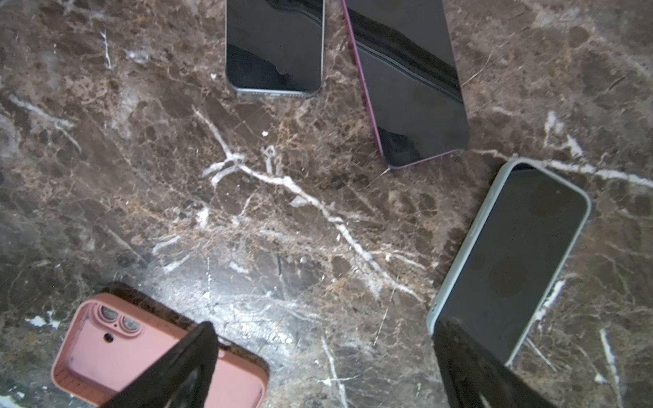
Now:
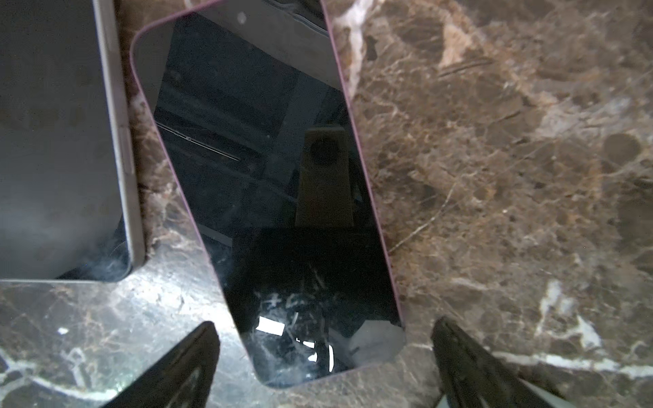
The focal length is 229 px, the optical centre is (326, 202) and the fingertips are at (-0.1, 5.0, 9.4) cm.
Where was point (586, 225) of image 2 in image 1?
[565, 78]
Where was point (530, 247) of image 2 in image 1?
[535, 89]
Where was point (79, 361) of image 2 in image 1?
[271, 155]
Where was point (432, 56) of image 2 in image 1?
out of view
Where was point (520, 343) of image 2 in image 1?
[535, 152]
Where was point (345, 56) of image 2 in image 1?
out of view
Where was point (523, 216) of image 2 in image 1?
[530, 71]
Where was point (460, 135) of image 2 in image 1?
[493, 24]
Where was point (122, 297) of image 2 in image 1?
[303, 112]
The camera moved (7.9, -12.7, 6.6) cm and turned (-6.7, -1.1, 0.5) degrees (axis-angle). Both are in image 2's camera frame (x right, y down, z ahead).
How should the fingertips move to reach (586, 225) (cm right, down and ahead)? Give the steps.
In image 1: (565, 78)
Lens distortion: small, but non-square pixels can throw off triangulation
Depth ~ 10.3 cm
Right of the camera = (x - centre x) * depth / focal length = (586 - 326) * 10.3 / 229 = 11.7 cm
Down from the camera = (y - centre y) * depth / focal length = (225 - 202) * 10.3 / 229 = 1.0 cm
Offset = (right, down, depth) - fingertips = (11.7, 1.0, 10.3) - (-0.1, 5.0, 9.4) = (11.8, -4.0, 0.9) cm
Between the fingers? no
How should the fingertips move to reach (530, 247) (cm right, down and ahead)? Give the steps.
In image 1: (535, 89)
Lens distortion: small
With the camera's turn undone = (535, 89) rotated by (6.7, 1.1, -0.5) degrees = (557, 49)
Disparity in y = 49 - 247 = -198 px
Pixels from centre = 49 - 202 = -153 px
Depth = (focal length * move down - pixels from centre * move ahead) / disparity = (229 * (-12.7) - (-153) * 6.6) / (-198) = (-2908.3 - (-1009.8)) / (-198) = -1898.5 / (-198) = 9.6 cm
Right of the camera = (x - centre x) * depth / focal length = (530 - 326) * 9.6 / 229 = 8.6 cm
Down from the camera = (y - centre y) * depth / focal length = (247 - 202) * 9.6 / 229 = 1.9 cm
Offset = (right, down, depth) - fingertips = (8.6, 1.9, 9.6) - (-0.1, 5.0, 9.4) = (8.7, -3.1, 0.2) cm
Between the fingers? no
